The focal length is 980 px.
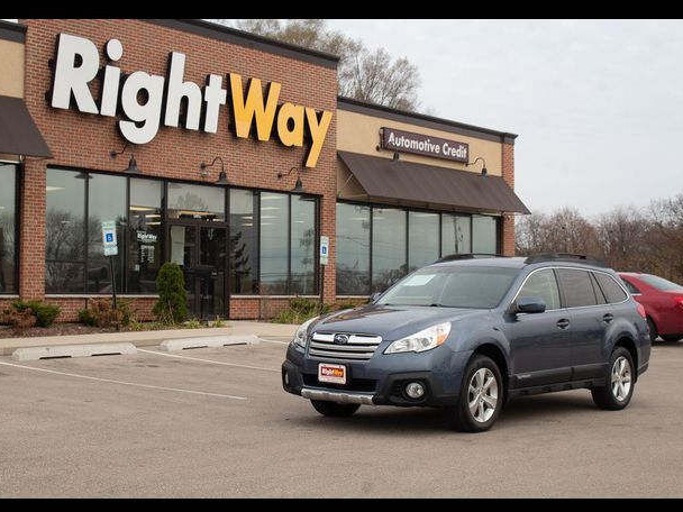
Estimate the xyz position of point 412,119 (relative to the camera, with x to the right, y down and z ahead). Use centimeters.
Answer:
(227, -435, 3128)

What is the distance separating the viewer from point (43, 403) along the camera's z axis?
434 inches

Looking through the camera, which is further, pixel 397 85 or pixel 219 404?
pixel 397 85

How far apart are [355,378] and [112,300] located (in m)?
13.6

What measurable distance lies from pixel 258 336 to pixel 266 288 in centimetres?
566

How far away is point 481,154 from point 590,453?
2611 centimetres

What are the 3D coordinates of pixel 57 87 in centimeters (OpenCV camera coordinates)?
(-613, -366, 2117)

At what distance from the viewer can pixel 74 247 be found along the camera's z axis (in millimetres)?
21913

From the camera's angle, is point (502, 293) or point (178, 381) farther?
point (178, 381)

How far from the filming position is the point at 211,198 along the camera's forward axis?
25061 millimetres

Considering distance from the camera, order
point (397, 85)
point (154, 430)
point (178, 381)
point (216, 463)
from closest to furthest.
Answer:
point (216, 463)
point (154, 430)
point (178, 381)
point (397, 85)

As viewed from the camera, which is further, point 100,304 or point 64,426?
point 100,304

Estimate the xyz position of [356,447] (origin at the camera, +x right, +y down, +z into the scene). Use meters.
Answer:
(0.13, 1.68, 8.58)

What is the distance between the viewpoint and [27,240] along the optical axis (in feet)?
68.2

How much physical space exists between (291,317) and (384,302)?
47.4 feet

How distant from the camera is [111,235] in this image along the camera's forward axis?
19.8 m

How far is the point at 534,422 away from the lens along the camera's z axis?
10.3 metres

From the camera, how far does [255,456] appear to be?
26.5ft

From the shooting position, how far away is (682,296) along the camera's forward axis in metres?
20.8

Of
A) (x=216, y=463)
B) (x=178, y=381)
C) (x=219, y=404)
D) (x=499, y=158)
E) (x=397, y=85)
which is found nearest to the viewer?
(x=216, y=463)

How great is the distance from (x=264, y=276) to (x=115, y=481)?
1936cm

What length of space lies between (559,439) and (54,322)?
47.8 ft

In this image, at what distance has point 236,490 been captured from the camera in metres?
6.75
